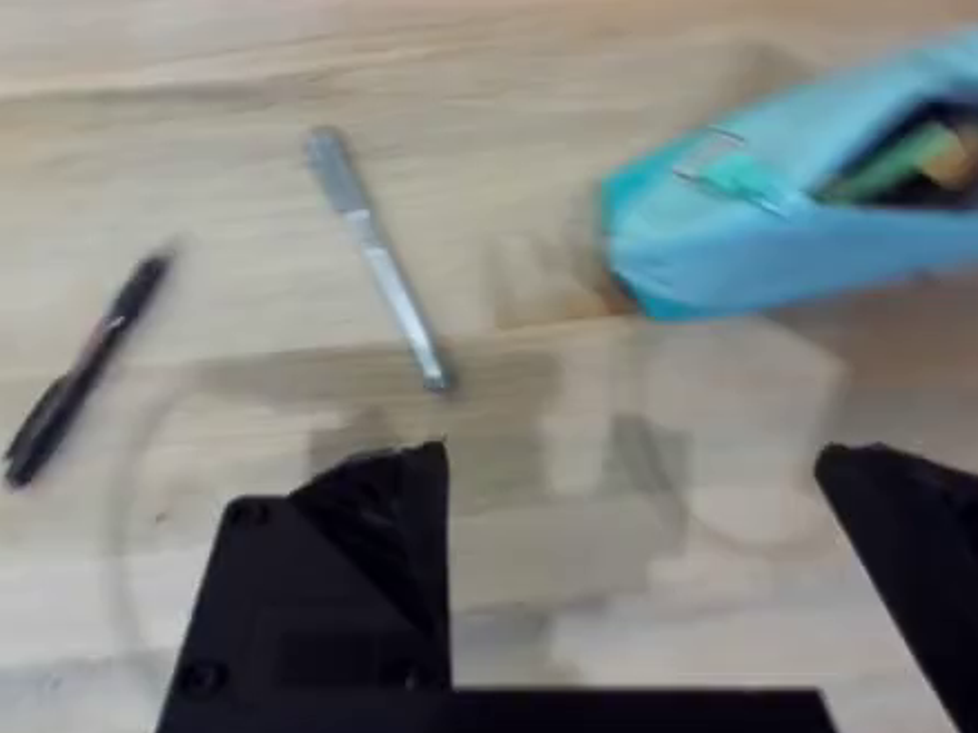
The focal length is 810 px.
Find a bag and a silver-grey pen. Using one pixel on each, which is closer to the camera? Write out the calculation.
Bag: at (729, 237), depth ≈ 33.9 cm
Silver-grey pen: at (328, 154), depth ≈ 40.0 cm
Depths: 33.9 < 40.0
Closer to the camera: bag
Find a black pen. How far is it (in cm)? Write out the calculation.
Pixel: (36, 442)
Edge pixels: (8, 481), (159, 255)
Size in the image = √((159 − 8)² + (481 − 255)²) = 272 px
Actual size ≈ 12.7 cm
Depth = focal length × actual size ÷ size in the image = 810 × 12.7 ÷ 272 = 37.8 cm
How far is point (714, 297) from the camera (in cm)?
38.8
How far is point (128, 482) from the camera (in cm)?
39.2
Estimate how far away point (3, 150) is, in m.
0.39
